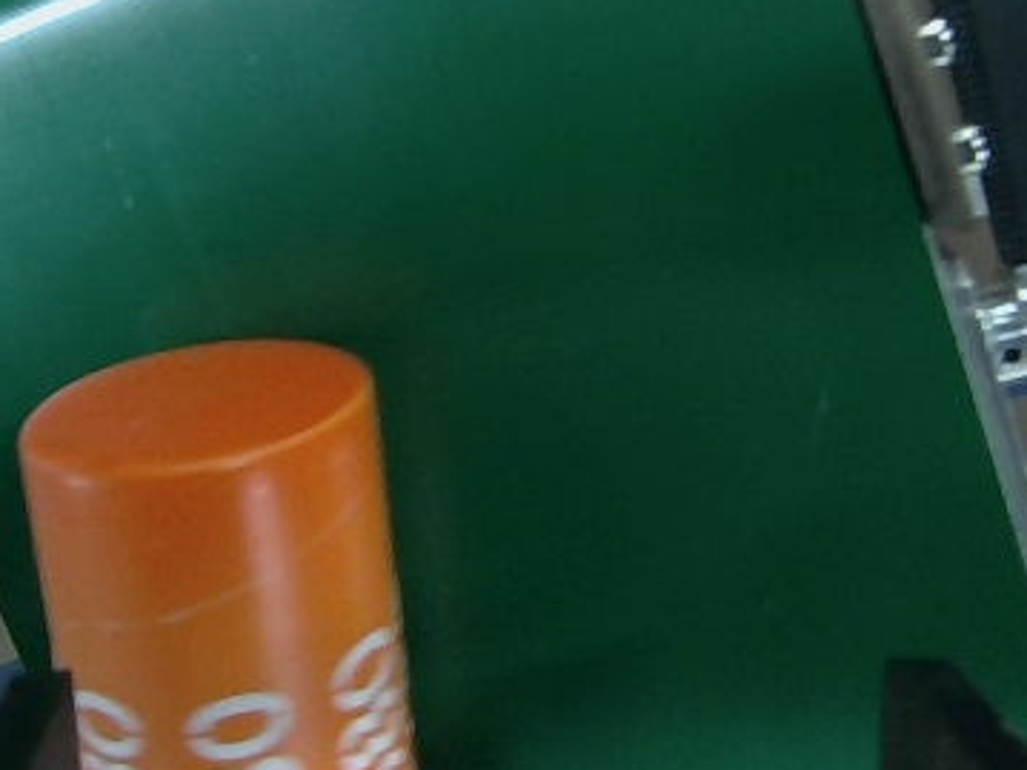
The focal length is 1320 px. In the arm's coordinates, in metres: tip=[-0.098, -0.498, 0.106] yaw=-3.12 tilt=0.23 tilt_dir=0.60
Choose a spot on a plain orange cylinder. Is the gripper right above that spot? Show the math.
Plain orange cylinder: pixel (207, 513)
Spot straight below the gripper: (501, 532)
Error right in the picture ≈ -0.033 m
Error up in the picture ≈ 0.021 m
Picture right, in the arm's axes = (cos(yaw), sin(yaw)) = (cos(-3.12), sin(-3.12)) = (-1.000, -0.022)
Picture up, in the arm's axes = (-sin(yaw), cos(yaw)) = (0.022, -1.000)
Move = error right × picture right + error up × picture up = -0.033 × (-1.000, -0.022) + 0.021 × (0.022, -1.000) = (0.033, -0.020) m
New position = tip + move = (-0.098, -0.498) + (0.033, -0.020) = (-0.065, -0.518) m
Distance to move = √(0.033² + (-0.020)²) = 0.039 m
Lined up (within 0.02 m)? 0.039 ≥ 0.02, so no
